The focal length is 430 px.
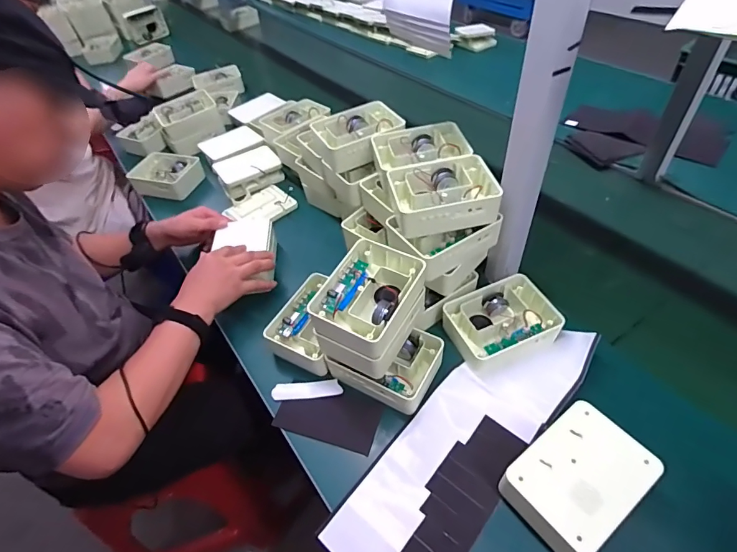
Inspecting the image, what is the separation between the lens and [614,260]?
0.754 m

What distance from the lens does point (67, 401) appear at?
46.5 cm

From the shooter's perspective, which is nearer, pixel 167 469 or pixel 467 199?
pixel 467 199

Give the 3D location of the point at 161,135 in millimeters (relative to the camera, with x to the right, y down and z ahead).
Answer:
(-537, -366, 1096)

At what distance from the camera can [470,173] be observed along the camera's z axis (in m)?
0.633

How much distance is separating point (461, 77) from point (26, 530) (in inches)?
75.60

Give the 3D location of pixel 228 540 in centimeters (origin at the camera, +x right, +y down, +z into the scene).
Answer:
(-33.7, 63.7, 102.1)

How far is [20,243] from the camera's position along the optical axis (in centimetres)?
57.4

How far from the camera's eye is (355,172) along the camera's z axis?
749 millimetres

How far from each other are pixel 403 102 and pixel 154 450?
54.42 inches

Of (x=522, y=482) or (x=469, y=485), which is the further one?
(x=469, y=485)

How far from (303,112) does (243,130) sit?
0.168 metres

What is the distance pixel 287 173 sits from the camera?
98.3 cm

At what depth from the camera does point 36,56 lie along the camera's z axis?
1.523 feet

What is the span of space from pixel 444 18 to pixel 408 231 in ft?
0.854

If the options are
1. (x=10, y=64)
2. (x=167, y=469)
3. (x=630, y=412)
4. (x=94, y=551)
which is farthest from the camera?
(x=94, y=551)

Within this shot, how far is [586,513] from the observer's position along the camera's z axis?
435 mm

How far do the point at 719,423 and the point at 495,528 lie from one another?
30.3cm

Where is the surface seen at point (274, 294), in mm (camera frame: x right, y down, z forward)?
(-166, 33, 751)

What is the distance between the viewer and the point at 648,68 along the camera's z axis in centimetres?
89.3

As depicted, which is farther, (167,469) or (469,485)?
(167,469)

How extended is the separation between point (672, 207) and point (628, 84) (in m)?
0.306

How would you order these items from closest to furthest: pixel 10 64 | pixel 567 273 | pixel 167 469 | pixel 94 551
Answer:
pixel 10 64
pixel 567 273
pixel 167 469
pixel 94 551
